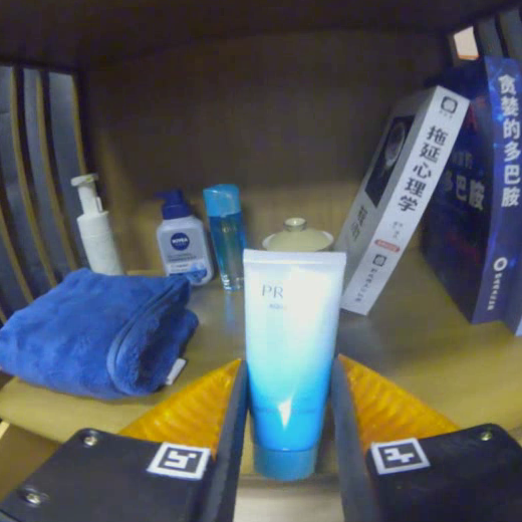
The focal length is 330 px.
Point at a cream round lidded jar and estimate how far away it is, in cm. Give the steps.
Location: (298, 239)
Endpoints: (271, 233), (333, 236)
Size in the image = sqrt((333 - 271)^2 + (236 - 233)^2) = 62 px
Real size: about 7.1 cm
Distance from the camera = focal length * real size / size in the image = 330 * 7.1 / 62 = 37.8 cm
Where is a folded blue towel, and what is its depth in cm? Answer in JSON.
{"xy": [97, 332], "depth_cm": 20.8}
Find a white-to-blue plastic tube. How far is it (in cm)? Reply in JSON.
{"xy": [292, 344], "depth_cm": 12.4}
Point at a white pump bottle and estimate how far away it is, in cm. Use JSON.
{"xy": [94, 230], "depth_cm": 34.1}
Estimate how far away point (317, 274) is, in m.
0.124
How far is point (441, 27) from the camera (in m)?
0.320
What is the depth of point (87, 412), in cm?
18.8
